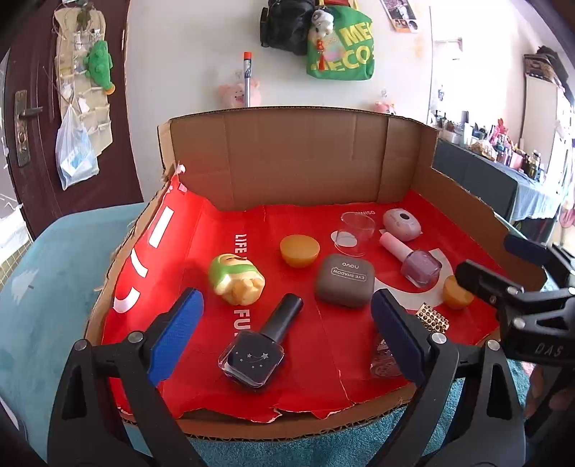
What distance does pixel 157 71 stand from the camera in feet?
2.575

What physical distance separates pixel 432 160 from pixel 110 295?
0.388 metres

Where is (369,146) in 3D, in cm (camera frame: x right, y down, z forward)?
(11.4, -11.2, 27.2)

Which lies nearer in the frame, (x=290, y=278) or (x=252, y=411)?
(x=252, y=411)

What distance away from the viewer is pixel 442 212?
253 mm

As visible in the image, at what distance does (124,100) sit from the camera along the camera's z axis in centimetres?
80.9

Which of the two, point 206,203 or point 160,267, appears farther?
point 206,203

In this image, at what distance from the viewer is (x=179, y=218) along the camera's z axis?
0.221m

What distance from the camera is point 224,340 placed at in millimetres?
145

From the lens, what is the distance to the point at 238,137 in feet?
0.800

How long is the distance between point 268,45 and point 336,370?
111.3 centimetres

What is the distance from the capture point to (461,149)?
2.907ft

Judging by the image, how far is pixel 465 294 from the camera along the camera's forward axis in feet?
0.493

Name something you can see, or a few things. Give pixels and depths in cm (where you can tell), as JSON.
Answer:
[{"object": "black nail polish bottle", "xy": [258, 345], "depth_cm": 12.4}, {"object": "door", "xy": [21, 107]}, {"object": "cardboard box", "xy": [298, 161], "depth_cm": 27.4}, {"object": "orange cap", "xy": [300, 249], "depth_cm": 20.5}, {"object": "clear cup", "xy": [355, 228]}, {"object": "grey eyeshadow case", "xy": [345, 280], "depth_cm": 16.9}]

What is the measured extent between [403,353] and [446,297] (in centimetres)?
13.6

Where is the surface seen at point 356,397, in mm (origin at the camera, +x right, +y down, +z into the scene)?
(44, 105, 104)

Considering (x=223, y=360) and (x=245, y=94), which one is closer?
(x=223, y=360)

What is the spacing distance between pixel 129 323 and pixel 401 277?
0.238 metres
